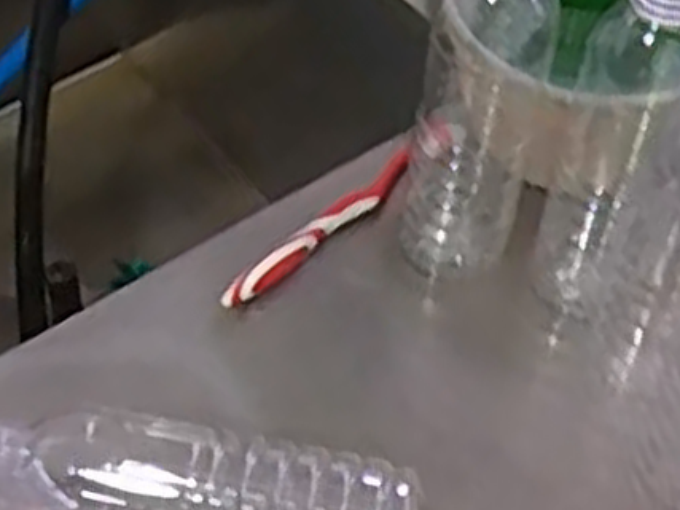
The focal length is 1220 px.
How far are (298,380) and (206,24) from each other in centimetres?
75.1

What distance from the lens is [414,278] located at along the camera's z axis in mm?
690

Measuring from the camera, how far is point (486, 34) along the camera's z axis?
0.568 m

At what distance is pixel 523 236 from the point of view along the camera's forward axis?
66.7 cm

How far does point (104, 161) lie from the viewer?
4.332ft

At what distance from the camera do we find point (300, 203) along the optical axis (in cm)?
70.1

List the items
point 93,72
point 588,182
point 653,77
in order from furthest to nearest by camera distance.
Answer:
point 93,72, point 588,182, point 653,77

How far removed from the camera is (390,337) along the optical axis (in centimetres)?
69.0

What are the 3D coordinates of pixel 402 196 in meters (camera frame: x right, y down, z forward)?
(0.035, -0.033, 0.698)

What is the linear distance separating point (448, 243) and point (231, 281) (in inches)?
4.79

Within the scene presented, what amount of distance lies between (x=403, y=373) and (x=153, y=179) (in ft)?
2.433

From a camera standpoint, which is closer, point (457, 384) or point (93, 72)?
point (457, 384)

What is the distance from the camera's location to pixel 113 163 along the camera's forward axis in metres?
1.328

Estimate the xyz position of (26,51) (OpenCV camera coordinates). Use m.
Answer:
(-0.270, -0.174, 1.039)

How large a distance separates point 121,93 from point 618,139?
793 mm

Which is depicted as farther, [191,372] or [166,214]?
[166,214]

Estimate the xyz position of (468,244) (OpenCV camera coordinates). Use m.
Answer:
(0.071, -0.006, 0.676)

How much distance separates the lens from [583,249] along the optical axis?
64.3 centimetres

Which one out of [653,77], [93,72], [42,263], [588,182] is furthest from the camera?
[93,72]

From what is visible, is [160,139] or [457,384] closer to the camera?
[457,384]

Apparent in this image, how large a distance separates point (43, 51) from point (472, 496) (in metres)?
0.605

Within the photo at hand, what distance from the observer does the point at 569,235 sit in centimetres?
67.0

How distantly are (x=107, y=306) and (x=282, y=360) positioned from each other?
101 mm
